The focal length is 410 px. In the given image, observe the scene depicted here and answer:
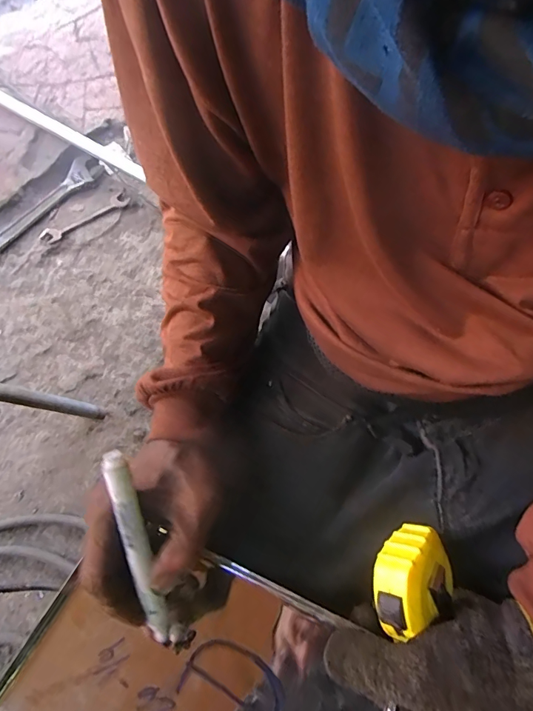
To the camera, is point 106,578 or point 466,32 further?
point 106,578

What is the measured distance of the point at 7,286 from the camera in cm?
73.0

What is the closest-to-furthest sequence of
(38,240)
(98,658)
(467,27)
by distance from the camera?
(467,27)
(98,658)
(38,240)

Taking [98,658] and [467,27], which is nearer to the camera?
[467,27]

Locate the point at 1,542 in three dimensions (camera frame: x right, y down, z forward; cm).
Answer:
(-36.0, 25.3, 56.1)

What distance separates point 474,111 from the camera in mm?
134

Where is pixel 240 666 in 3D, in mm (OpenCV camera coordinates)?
(-17, 211, 280)

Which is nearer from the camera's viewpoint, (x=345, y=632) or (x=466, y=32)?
(x=466, y=32)

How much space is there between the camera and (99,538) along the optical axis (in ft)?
0.839

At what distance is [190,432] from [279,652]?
16.2 centimetres

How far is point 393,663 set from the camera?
24.6cm

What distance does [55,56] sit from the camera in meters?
0.951

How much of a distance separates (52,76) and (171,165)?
89.0 cm

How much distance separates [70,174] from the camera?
0.816m

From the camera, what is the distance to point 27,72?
0.929 meters

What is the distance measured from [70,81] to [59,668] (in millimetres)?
1084

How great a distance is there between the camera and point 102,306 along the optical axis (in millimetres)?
715

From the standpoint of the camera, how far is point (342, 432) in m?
0.343

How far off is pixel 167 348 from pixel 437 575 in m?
0.256

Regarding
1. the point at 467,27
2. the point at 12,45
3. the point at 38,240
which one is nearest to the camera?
the point at 467,27

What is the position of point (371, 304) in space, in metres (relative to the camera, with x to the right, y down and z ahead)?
(0.071, -0.035, 0.279)

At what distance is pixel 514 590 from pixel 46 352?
68.1cm

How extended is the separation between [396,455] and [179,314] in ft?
0.707
